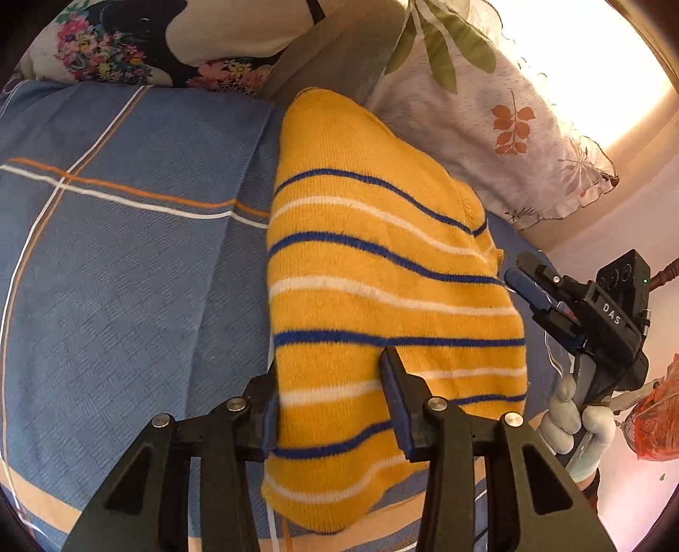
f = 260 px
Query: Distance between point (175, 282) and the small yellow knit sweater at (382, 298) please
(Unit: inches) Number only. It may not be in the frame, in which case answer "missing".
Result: 4.3
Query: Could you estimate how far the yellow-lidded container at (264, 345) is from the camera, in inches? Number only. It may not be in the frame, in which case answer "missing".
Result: missing
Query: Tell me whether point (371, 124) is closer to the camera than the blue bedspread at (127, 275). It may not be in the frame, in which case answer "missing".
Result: no
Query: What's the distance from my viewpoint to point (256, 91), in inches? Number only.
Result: 9.2
